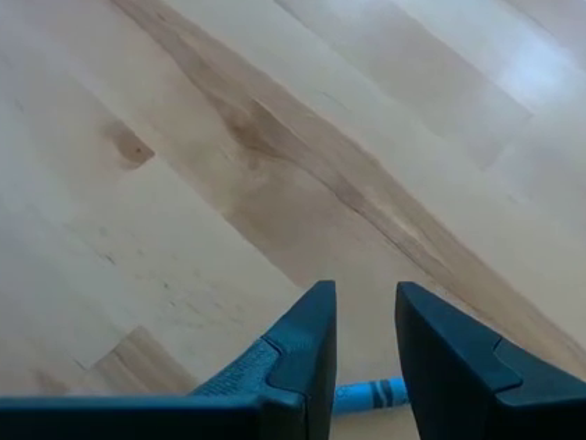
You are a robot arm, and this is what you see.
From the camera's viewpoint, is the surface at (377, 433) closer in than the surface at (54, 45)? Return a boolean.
true
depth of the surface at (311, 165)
17.7 cm
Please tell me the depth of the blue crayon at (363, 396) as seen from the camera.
14.0 cm
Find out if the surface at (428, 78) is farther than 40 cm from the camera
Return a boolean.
false
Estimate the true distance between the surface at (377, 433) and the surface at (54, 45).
18.7 cm
